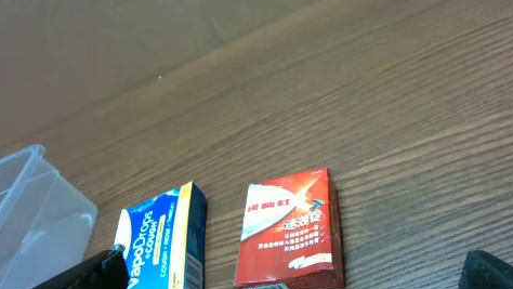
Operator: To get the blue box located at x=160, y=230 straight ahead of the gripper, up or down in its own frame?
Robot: In the gripper frame, the vertical direction toward the blue box located at x=160, y=230 is down.
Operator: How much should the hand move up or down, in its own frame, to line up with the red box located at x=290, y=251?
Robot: The up/down offset of the red box located at x=290, y=251 from the tool axis, in gripper coordinates, is 3.8 in down.
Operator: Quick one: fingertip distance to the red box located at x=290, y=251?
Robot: That's about 5.8 in.
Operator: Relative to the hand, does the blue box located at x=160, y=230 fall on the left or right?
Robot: Left, that's it.
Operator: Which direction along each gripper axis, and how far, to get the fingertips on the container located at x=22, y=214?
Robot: It's 9.5 in left, 4.7 in down and 7.2 in forward in the gripper's frame.
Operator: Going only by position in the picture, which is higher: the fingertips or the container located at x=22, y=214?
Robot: In the picture, the container located at x=22, y=214 appears higher than the fingertips.
